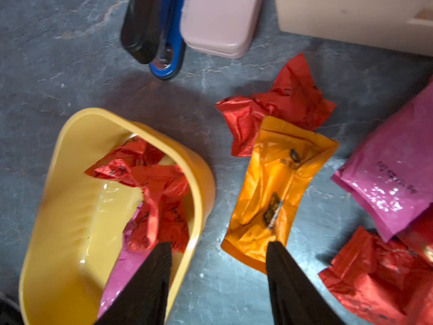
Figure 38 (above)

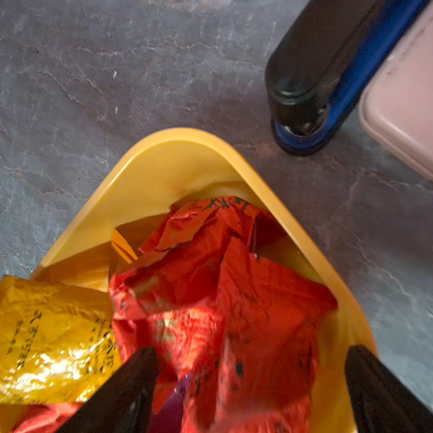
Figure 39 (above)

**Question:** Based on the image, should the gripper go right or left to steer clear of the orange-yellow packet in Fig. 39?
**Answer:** right

